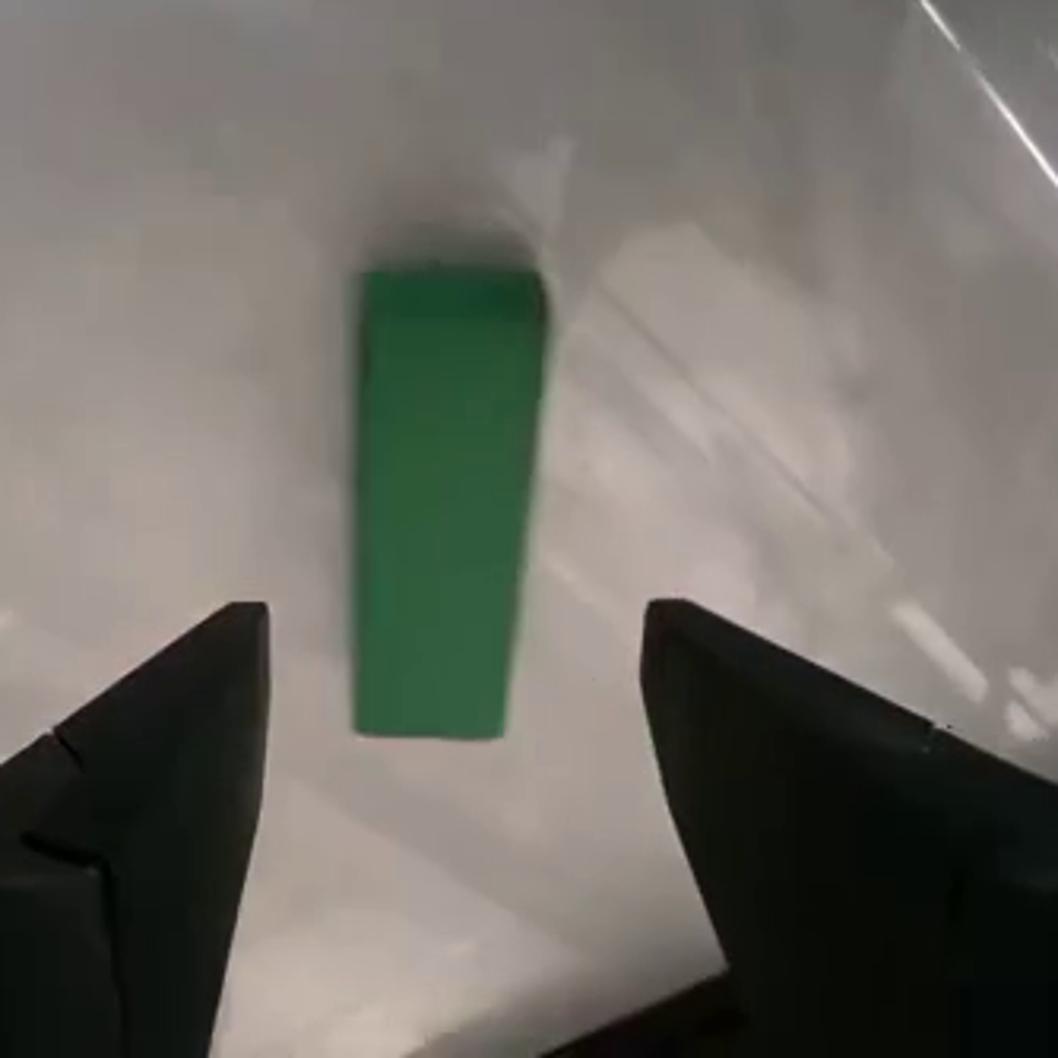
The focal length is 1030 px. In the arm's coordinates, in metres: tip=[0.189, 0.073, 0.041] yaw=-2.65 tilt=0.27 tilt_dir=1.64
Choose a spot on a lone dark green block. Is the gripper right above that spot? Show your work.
Lone dark green block: at (448, 508)
Where the gripper would land: (492, 458)
Offset right in the image ≈ -0.006 m
Offset up in the image ≈ -0.008 m
Image right, in the arm's axes = (cos(yaw), sin(yaw)) = (cos(-2.65), sin(-2.65)) = (-0.882, -0.472)
Image up, in the arm's axes = (-sin(yaw), cos(yaw)) = (0.472, -0.882)
Move = offset right · image right + offset up · image up = -0.006 · (-0.882, -0.472) + (-0.008) · (0.472, -0.882) = (0.002, 0.010) m
Target = tip + move = (0.189, 0.073) + (0.002, 0.010) = (0.191, 0.083) m
Length of the move = √(0.002² + 0.010²) = 0.010 m
Lined up (within 0.02 m)? 0.010 < 0.02, so yes
